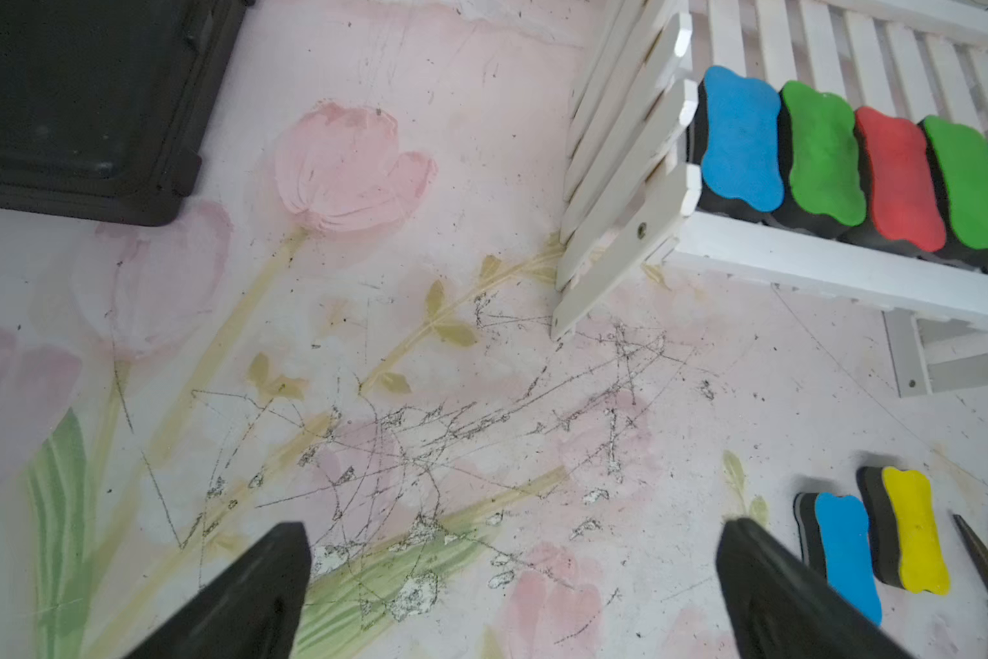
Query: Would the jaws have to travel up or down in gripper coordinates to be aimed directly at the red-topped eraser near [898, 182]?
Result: You'd move up.
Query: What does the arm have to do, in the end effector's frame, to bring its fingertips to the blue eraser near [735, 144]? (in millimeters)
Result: Go 96 mm right, 59 mm up and 135 mm forward.
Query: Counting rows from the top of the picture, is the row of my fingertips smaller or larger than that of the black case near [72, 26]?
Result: The row number is larger for the fingertips.
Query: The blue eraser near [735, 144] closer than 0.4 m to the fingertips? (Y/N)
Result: Y
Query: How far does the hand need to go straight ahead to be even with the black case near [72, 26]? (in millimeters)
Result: Roughly 222 mm ahead of the tips.
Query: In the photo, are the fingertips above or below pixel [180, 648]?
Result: The fingertips appear above pixel [180, 648] in the photo.
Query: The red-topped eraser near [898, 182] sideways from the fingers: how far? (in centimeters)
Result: Should be 17.5 cm right.
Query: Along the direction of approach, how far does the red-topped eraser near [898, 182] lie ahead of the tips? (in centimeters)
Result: 13.6 cm.
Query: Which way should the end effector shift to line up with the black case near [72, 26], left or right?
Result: My answer: left.
